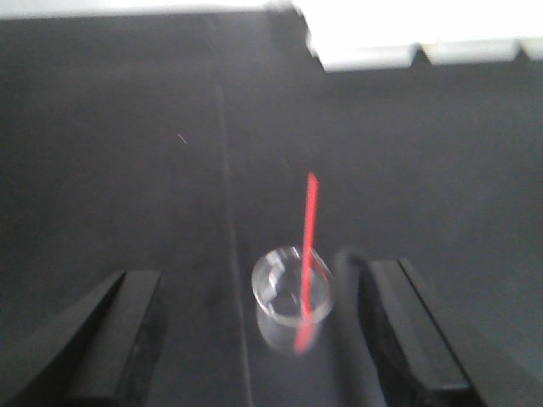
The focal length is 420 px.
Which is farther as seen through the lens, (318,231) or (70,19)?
(70,19)

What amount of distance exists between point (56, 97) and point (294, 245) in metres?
0.38

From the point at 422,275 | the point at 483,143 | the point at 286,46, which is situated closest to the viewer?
the point at 422,275

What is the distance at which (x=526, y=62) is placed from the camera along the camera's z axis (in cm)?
63.9

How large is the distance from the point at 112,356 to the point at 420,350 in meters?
0.06

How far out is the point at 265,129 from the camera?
52.5cm

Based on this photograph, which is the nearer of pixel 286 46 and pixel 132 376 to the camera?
pixel 132 376

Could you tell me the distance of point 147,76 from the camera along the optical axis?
1.954 ft

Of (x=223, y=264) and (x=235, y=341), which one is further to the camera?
(x=223, y=264)

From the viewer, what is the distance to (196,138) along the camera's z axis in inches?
20.07

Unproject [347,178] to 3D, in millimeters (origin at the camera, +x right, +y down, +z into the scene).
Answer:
(95, -7, 470)

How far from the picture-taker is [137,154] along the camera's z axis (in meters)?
0.49

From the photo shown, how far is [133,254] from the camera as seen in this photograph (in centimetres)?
40.0

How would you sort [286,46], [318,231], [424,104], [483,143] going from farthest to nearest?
[286,46]
[424,104]
[483,143]
[318,231]

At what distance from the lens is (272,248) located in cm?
40.7

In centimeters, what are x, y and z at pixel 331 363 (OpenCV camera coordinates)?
(5.4, 14.3, 33.7)

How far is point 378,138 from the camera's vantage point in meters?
0.52

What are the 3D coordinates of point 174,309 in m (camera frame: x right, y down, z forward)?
(-0.077, 0.108, 0.365)

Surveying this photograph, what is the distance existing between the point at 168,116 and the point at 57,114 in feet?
0.47

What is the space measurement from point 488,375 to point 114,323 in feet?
0.24

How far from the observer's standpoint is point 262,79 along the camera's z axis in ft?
1.96

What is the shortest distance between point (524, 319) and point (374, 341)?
343 millimetres

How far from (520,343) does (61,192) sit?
45.8 cm
